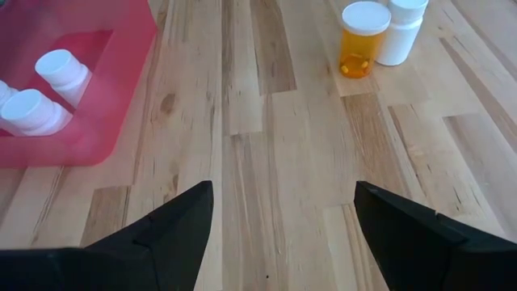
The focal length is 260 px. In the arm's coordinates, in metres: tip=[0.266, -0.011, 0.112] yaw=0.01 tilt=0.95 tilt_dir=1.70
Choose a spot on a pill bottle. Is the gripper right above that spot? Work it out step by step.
Pill bottle: pixel (367, 15)
Going straight down, the gripper lands at: (298, 252)
Gap right in the picture ~ 0.082 m
Gap up in the picture ~ 0.199 m
Picture right, in the arm's axes = (cos(yaw), sin(yaw)) = (cos(0.01), sin(0.01)) = (1.000, 0.010)
Picture up, in the arm's axes = (-sin(yaw), cos(yaw)) = (-0.010, 1.000)
Move = gap right * picture right + gap up * picture up = 0.082 * (1.000, 0.010) + 0.199 * (-0.010, 1.000) = (0.080, 0.200) m
Goal = tip + move = (0.266, -0.011) + (0.080, 0.200) = (0.346, 0.189) m
Distance to move = sqrt(0.080**2 + 0.200**2) = 0.215 m
Lined up (within 0.02 m)? 0.215 >= 0.02, so no
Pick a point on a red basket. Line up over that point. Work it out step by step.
Red basket: pixel (102, 28)
Going straight down, the gripper lands at: (298, 252)
Gap right in the picture ~ -0.276 m
Gap up in the picture ~ 0.326 m
Picture right, in the arm's axes = (cos(yaw), sin(yaw)) = (cos(0.01), sin(0.01)) = (1.000, 0.010)
Picture up, in the arm's axes = (-sin(yaw), cos(yaw)) = (-0.010, 1.000)
Move = gap right * picture right + gap up * picture up = -0.276 * (1.000, 0.010) + 0.326 * (-0.010, 1.000) = (-0.279, 0.323) m
Goal = tip + move = (0.266, -0.011) + (-0.279, 0.323) = (-0.013, 0.312) m
Distance to move = sqrt((-0.279)**2 + 0.323**2) = 0.427 m
Lined up to begin with (within 0.02 m)? 0.427 >= 0.02, so no
